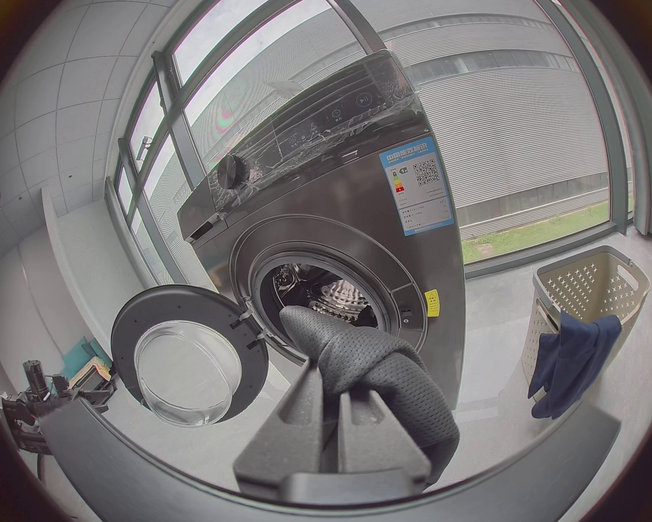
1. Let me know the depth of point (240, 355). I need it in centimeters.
43 centimeters
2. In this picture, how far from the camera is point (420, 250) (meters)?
0.23 meters
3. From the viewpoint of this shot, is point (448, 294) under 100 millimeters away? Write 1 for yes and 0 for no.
0
